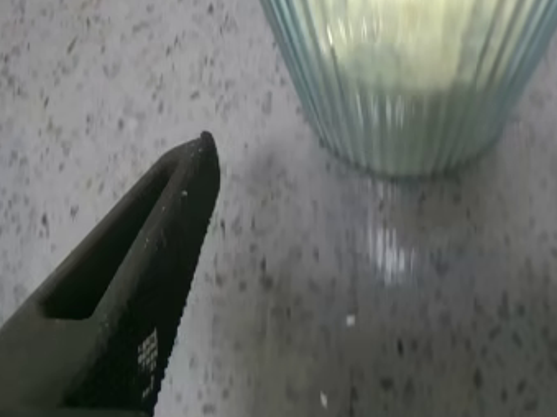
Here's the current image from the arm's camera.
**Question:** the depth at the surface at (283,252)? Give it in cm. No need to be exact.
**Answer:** About 16 cm

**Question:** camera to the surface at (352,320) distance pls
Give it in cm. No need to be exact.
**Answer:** About 15 cm

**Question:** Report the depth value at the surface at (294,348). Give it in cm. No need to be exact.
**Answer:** About 15 cm

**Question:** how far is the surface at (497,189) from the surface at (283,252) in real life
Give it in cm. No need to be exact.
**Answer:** About 7 cm

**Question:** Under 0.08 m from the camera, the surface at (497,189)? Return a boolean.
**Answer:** False

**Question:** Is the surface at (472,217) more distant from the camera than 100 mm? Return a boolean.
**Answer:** True

